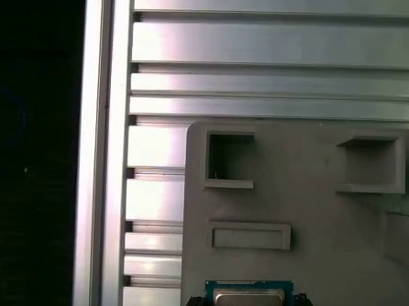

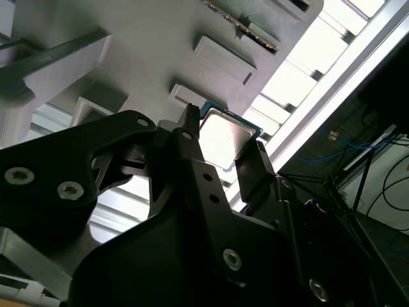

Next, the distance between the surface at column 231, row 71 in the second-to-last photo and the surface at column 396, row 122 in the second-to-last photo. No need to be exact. 0.13 meters
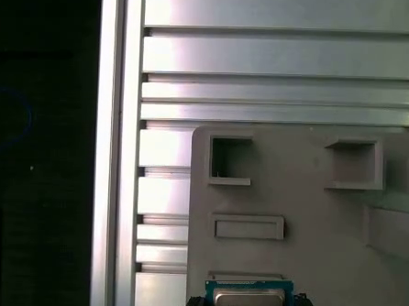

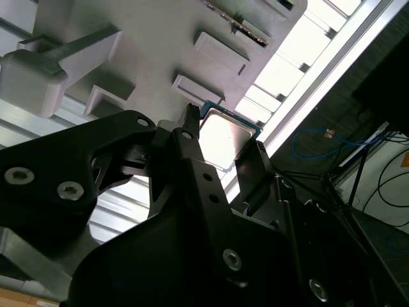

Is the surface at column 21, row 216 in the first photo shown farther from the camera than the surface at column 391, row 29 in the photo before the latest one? Yep
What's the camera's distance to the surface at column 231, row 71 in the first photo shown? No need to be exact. 0.28 meters
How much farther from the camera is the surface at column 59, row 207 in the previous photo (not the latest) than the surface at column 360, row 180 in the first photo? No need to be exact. 0.92 meters
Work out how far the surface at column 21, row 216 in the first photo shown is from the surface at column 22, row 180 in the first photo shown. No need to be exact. 0.11 meters
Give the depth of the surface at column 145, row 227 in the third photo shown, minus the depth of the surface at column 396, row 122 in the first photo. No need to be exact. 0.04 meters
